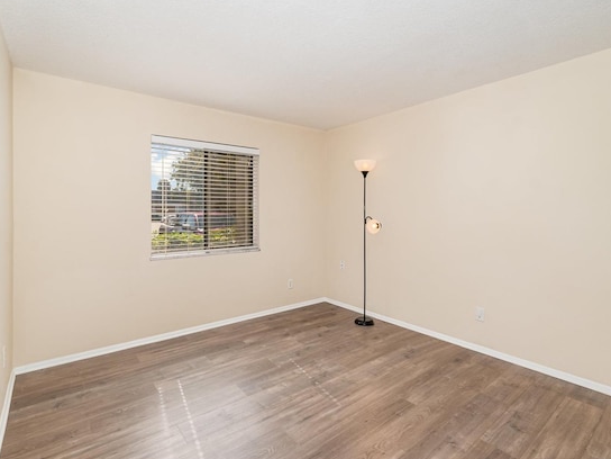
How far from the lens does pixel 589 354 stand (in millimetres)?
2558

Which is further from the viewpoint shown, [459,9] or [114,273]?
[114,273]

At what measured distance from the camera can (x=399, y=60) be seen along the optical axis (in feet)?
8.46

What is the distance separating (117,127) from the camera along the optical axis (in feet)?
10.3

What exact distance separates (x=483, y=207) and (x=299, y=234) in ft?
7.71

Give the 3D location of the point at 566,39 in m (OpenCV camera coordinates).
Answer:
(1.82, -1.32, 2.30)

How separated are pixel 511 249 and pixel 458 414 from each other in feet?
5.10

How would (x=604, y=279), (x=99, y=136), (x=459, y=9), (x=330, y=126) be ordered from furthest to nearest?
1. (x=330, y=126)
2. (x=99, y=136)
3. (x=604, y=279)
4. (x=459, y=9)

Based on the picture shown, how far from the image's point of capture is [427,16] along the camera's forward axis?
6.60ft

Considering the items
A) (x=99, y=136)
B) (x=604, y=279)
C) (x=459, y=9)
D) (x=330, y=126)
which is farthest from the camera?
(x=330, y=126)

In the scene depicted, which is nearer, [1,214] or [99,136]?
[1,214]

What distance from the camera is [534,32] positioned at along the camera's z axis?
220 cm

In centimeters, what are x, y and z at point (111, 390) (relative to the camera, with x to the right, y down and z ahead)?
(-147, 122, 247)

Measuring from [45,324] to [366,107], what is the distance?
3.80m

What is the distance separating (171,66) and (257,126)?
157 cm

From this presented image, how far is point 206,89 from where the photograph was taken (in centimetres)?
316

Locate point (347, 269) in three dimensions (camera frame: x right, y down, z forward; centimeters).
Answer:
(59, 56, 461)

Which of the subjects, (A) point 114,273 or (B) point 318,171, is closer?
(A) point 114,273

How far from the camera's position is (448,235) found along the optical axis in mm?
3421

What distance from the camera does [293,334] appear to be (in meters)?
3.60

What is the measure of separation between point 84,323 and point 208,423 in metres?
1.73

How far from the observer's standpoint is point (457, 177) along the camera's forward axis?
10.9ft

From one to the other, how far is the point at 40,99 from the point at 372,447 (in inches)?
144
